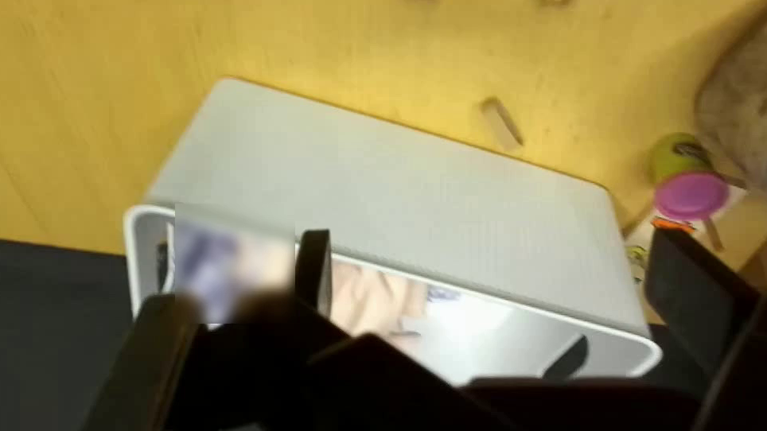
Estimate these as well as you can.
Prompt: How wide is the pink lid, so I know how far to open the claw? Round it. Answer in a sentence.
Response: To fit around the pink lid, the fingers should spread 5cm.

